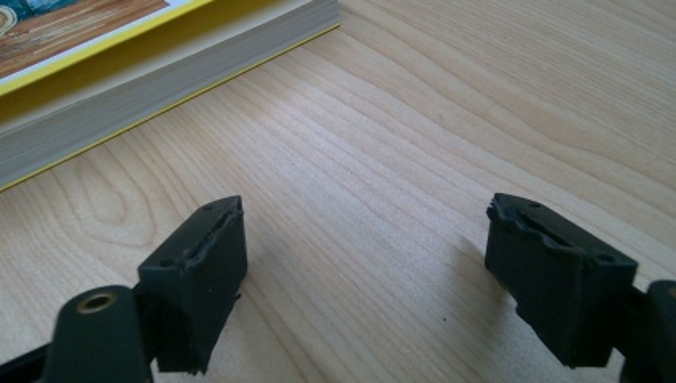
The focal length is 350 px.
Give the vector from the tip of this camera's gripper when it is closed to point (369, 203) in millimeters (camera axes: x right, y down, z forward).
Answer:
(2, -2, 3)

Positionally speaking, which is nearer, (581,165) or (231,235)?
(231,235)

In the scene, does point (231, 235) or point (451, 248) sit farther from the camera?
point (451, 248)

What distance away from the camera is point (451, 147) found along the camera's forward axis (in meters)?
0.127

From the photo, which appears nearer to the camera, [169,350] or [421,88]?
[169,350]

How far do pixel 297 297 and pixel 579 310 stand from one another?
0.068 meters

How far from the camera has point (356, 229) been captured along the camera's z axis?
111 mm

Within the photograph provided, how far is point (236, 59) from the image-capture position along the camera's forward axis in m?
0.144

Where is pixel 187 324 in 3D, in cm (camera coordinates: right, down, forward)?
(-2.6, 2.3, 6.0)

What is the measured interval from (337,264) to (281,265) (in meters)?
0.017

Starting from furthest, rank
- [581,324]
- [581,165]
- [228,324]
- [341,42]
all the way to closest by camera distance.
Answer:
[341,42] → [581,165] → [228,324] → [581,324]

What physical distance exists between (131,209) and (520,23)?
0.183 meters

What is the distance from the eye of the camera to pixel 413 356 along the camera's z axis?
0.305 ft

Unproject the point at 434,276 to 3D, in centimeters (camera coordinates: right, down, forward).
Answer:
(2.9, 2.6, 10.4)

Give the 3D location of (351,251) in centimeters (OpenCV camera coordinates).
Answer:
(0.4, 1.9, 10.8)

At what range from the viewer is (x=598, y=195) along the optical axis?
11.8 centimetres

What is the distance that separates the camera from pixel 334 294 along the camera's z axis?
101mm

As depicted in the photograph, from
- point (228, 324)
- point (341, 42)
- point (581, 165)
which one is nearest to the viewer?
point (228, 324)

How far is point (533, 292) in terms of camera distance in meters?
0.071

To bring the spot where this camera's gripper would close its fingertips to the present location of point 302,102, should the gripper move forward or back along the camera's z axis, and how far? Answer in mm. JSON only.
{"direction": "forward", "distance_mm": 25}

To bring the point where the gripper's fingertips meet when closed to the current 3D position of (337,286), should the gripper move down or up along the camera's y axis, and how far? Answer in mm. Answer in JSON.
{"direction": "down", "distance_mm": 21}

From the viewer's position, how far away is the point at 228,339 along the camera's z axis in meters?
0.095

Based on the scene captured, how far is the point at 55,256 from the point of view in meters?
0.106

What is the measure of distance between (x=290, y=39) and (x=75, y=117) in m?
0.089

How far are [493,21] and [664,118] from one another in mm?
80

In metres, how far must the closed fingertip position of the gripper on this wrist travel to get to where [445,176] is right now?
0.032

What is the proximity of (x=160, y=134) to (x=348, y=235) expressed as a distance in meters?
0.081
